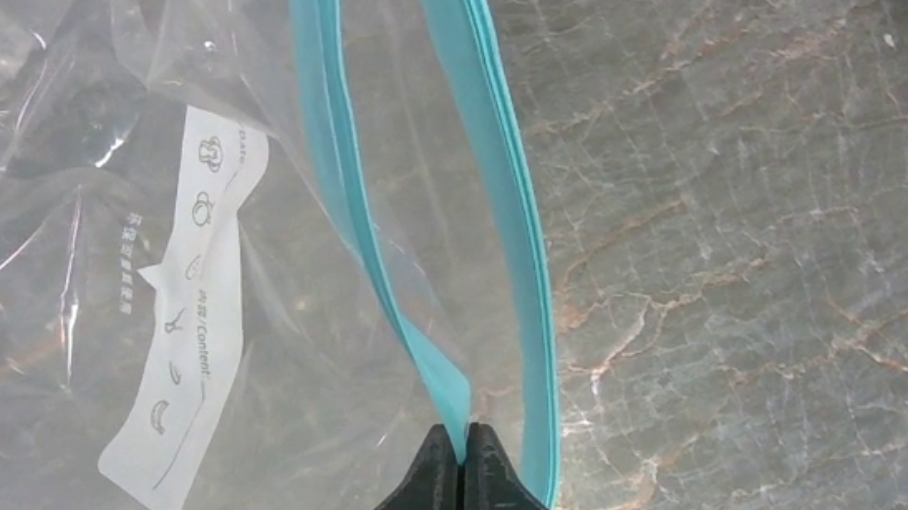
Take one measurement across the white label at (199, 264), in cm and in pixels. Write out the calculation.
Physical size ~ 14.7 cm
Edges: (149, 507), (230, 119)
Size in the image = sqrt((230 - 149)**2 + (507 - 119)**2) = 396 px
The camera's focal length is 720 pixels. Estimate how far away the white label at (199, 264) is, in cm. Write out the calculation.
Distance = focal length * physical size / size in the image = 720 * 14.7 / 396 = 26.7 cm
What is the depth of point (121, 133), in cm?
24.6
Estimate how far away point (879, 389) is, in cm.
33.1
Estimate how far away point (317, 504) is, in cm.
28.4
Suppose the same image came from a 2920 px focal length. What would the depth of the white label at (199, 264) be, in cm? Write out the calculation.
Distance = focal length * physical size / size in the image = 2920 * 14.7 / 396 = 108.4 cm
